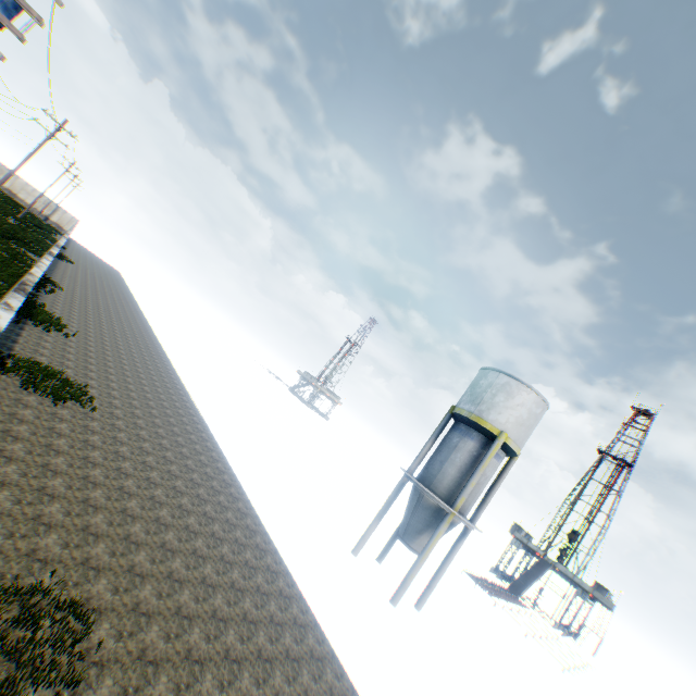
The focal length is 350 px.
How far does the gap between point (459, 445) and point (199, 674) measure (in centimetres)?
1487

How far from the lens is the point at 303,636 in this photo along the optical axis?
9.88 metres

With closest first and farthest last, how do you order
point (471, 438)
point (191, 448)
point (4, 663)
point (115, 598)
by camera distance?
point (4, 663)
point (115, 598)
point (191, 448)
point (471, 438)

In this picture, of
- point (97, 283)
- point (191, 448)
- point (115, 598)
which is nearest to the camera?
point (115, 598)

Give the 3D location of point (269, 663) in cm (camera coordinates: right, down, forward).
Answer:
(-185, 741, 816)

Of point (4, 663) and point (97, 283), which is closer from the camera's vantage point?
point (4, 663)

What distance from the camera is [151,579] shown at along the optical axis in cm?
802

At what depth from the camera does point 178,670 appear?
6562 mm

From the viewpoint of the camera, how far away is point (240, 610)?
29.8ft

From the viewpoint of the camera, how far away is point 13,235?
3084cm

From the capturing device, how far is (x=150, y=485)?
11.3 m

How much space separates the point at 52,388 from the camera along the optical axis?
1207 centimetres

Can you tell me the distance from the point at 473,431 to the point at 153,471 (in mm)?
15015

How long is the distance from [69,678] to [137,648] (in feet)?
4.52

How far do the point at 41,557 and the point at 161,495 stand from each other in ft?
15.2

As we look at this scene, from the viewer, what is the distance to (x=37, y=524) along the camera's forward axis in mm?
7246

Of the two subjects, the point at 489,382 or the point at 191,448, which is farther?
the point at 489,382

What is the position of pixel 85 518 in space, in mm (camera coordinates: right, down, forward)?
(-6244, 4046, 8273)

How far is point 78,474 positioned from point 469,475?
16.4m

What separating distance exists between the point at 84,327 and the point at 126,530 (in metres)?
17.7

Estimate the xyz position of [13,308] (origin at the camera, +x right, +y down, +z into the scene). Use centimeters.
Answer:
(-534, -63, 556)

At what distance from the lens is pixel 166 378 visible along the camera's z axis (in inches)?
953

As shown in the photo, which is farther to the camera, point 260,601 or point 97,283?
point 97,283
